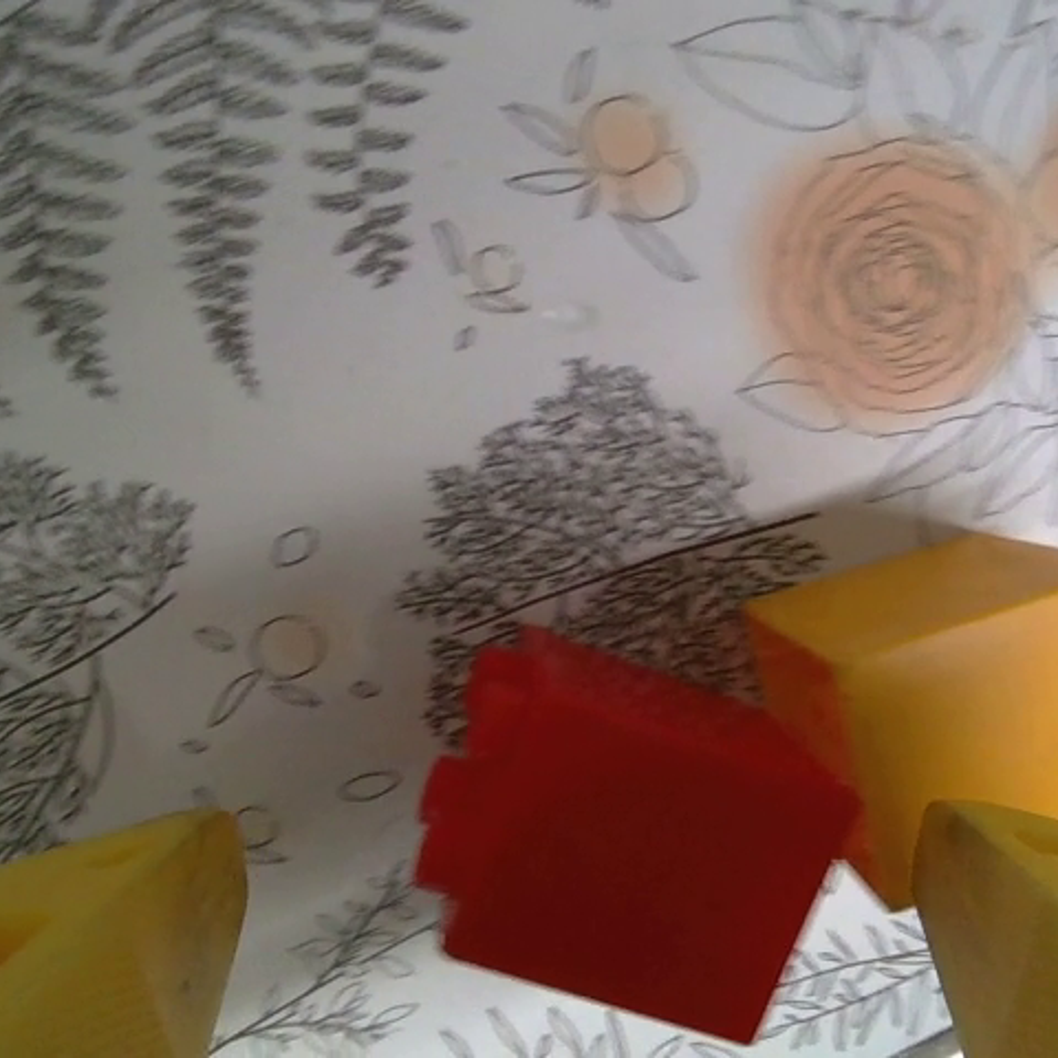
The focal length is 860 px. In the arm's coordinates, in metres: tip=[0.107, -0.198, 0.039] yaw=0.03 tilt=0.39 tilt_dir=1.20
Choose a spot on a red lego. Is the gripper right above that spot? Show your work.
Red lego: pixel (622, 849)
Where the gripper would land: (579, 844)
Gap right in the image ≈ 0.005 m
Gap up in the image ≈ 0.000 m
Image right, in the arm's axes = (cos(yaw), sin(yaw)) = (cos(0.03), sin(0.03)) = (1.000, 0.030)
Image up, in the arm's axes = (-sin(yaw), cos(yaw)) = (-0.030, 1.000)
Move = gap right × image right + gap up × image up = 0.005 × (1.000, 0.030) + 0.000 × (-0.030, 1.000) = (0.005, 0.000) m
Goal = tip + move = (0.107, -0.198) + (0.005, 0.000) = (0.112, -0.198) m
Distance to move = √(0.005² + 0.000²) = 0.005 m
Lined up (within 0.02 m)? 0.005 < 0.02, so yes
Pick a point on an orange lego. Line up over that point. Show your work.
Orange lego: pixel (975, 695)
Where the gripper would land: (579, 844)
Gap right in the image ≈ 0.047 m
Gap up in the image ≈ 0.014 m
Image right, in the arm's axes = (cos(yaw), sin(yaw)) = (cos(0.03), sin(0.03)) = (1.000, 0.030)
Image up, in the arm's axes = (-sin(yaw), cos(yaw)) = (-0.030, 1.000)
Move = gap right × image right + gap up × image up = 0.047 × (1.000, 0.030) + 0.014 × (-0.030, 1.000) = (0.047, 0.015) m
Goal = tip + move = (0.107, -0.198) + (0.047, 0.015) = (0.154, -0.183) m
Distance to move = √(0.047² + 0.015²) = 0.049 m
Lined up before moving (within 0.02 m)? 0.049 ≥ 0.02, so no
